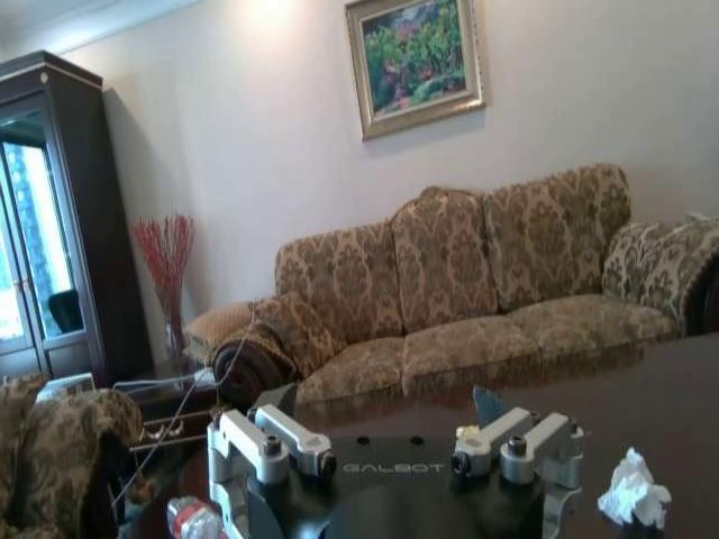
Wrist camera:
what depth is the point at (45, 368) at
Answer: 2.3 meters.
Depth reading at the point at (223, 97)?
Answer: Maybe 2.5 meters.
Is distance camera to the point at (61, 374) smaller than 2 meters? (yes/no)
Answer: No
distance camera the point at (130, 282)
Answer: Around 2.6 meters.
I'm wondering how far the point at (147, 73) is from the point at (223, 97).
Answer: 0.6 meters
